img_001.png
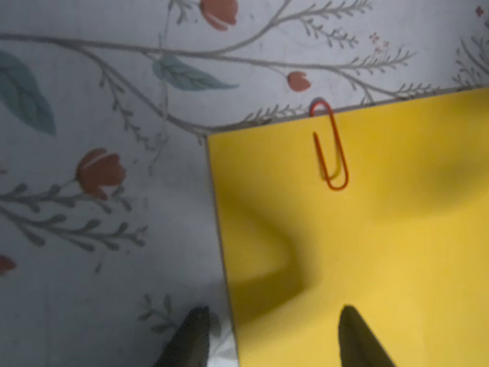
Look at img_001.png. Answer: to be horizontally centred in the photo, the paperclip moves left.
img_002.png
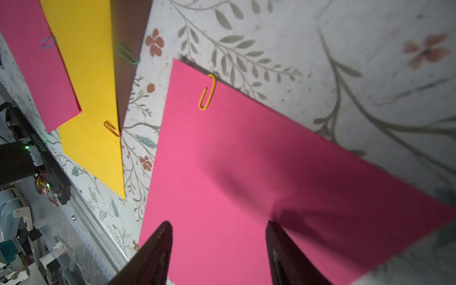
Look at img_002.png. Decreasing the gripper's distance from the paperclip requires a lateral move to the left.
